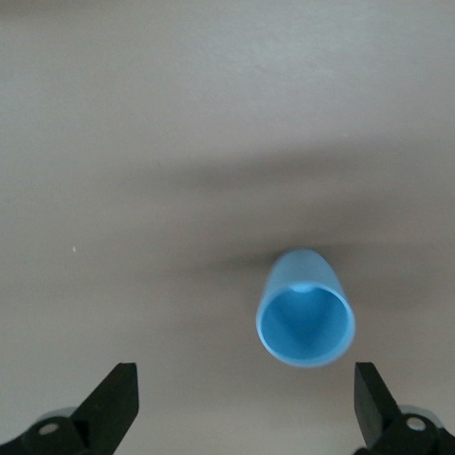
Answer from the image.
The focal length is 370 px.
> What's the remaining forward stroke to the blue cup at (306, 322)?
Around 20.5 centimetres to go.
> Where's the blue cup at (306, 322) relative to the claw, left or right?
The answer is right.
